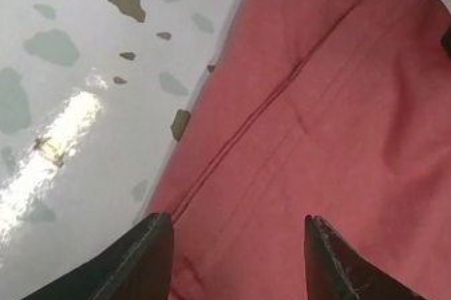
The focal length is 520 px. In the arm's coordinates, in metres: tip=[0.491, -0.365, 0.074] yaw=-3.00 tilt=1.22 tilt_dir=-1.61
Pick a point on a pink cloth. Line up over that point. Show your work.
Pink cloth: pixel (335, 113)
Where the gripper would land: (179, 246)
Offset right in the image ≈ 0.071 m
Offset up in the image ≈ 0.065 m
Image right, in the arm's axes = (cos(yaw), sin(yaw)) = (cos(-3.00), sin(-3.00)) = (-0.990, -0.141)
Image up, in the arm's axes = (-sin(yaw), cos(yaw)) = (0.141, -0.990)
Move = offset right × image right + offset up × image up = 0.071 × (-0.990, -0.141) + 0.065 × (0.141, -0.990) = (-0.061, -0.074) m
New position = tip + move = (0.491, -0.365) + (-0.061, -0.074) = (0.430, -0.439) m
Length of the move = √((-0.061)² + (-0.074)²) = 0.096 m
Lined up already (within 0.02 m)? 0.096 ≥ 0.02, so no
